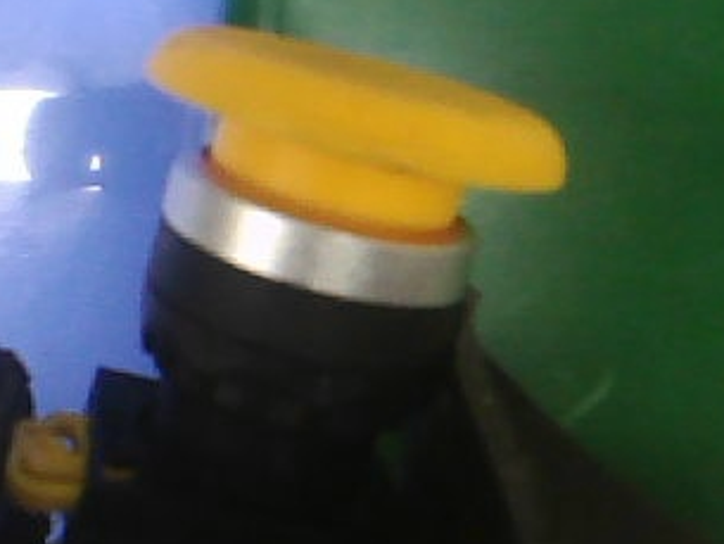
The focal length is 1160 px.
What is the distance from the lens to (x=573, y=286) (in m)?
0.165

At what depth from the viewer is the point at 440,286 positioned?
0.356 ft

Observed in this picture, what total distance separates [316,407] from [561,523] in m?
0.024

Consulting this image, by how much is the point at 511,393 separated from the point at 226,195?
0.033 metres

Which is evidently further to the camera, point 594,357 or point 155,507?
point 594,357

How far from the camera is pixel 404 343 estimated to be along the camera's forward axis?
0.107 metres

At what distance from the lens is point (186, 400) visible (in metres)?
0.107

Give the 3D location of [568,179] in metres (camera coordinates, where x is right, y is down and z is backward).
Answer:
(0.028, -0.013, -0.163)

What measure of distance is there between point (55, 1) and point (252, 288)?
12.8 cm

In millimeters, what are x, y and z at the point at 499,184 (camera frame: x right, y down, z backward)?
(12, -8, -107)

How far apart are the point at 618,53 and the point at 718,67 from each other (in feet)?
0.046

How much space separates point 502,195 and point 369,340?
2.44 inches

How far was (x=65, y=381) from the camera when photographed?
0.216m

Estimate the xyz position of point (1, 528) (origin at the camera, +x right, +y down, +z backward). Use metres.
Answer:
(-0.032, 0.023, -0.104)

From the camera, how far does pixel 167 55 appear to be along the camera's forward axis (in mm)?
107

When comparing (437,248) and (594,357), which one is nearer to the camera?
(437,248)

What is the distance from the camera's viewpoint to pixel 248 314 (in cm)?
10.3

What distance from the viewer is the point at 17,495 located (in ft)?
0.350

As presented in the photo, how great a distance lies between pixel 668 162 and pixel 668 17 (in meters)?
0.020

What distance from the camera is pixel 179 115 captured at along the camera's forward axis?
216 mm

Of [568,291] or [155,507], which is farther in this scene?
[568,291]
